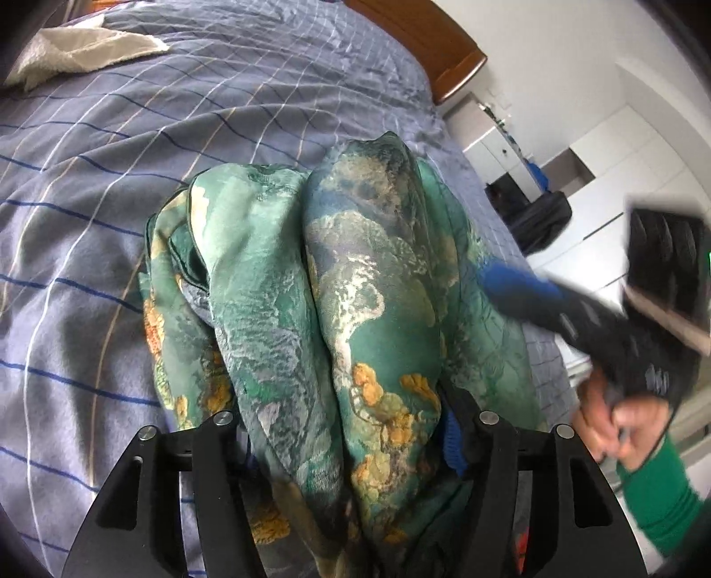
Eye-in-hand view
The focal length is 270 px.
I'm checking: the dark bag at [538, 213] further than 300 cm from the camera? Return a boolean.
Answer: false
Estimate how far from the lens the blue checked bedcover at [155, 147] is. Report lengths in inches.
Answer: It's roughly 6.0 in from the lens.
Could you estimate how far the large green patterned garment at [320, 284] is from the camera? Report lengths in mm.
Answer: Estimated at 89 mm.
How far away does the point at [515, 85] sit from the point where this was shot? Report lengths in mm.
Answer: The point at [515, 85] sits about 1313 mm away.
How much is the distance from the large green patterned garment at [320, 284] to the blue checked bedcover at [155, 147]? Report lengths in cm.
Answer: It's about 19.8 cm.
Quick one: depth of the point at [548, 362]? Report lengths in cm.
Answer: Somewhere near 50.1 cm.
